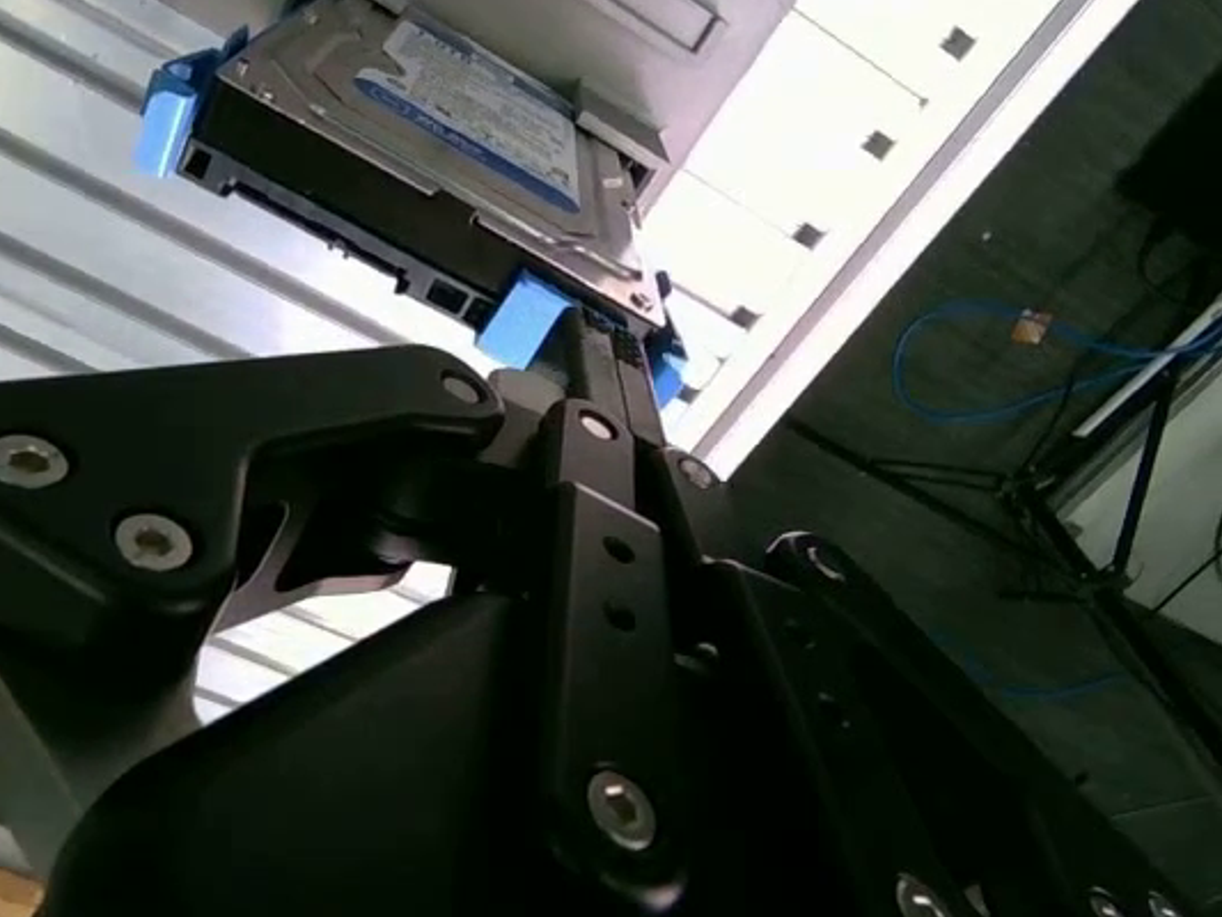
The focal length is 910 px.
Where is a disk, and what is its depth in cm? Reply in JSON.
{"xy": [448, 118], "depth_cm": 21.3}
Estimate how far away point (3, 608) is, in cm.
7.2
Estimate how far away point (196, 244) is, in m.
0.346
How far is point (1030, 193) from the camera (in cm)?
113.0
